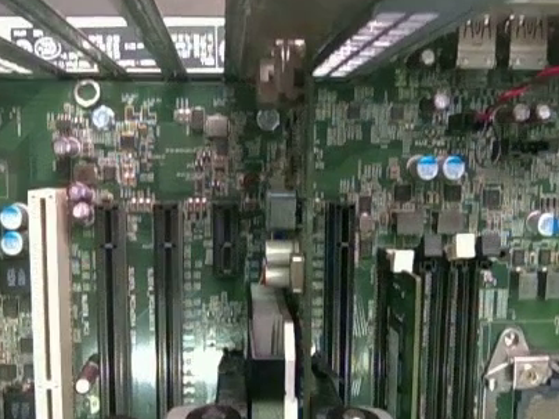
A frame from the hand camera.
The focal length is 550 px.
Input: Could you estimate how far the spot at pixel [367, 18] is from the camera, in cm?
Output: 10.7 cm
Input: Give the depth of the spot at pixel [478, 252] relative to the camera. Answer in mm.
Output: 192 mm
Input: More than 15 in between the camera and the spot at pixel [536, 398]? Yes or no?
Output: No
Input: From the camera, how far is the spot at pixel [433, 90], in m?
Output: 0.200 m
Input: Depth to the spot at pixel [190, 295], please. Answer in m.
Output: 0.198 m
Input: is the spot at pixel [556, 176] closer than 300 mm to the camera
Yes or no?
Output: Yes
